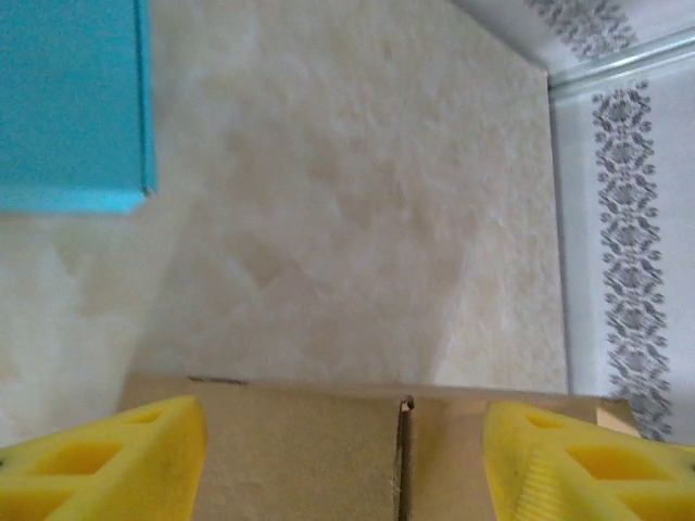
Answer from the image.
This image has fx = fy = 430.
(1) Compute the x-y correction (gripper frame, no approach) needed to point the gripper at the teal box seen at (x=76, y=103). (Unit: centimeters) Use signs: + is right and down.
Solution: (-9.8, -5.7)
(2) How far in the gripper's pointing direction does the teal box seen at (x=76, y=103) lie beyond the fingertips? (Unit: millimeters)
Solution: 94
